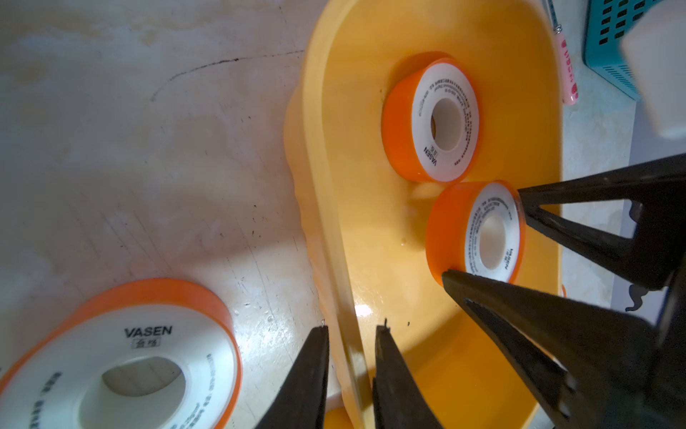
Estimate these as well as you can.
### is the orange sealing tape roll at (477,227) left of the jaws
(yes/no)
No.

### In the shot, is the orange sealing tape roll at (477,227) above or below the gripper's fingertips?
Above.

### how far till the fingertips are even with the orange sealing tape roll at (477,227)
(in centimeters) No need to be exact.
Approximately 5 centimeters.

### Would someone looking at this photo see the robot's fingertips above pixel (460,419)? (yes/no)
Yes.

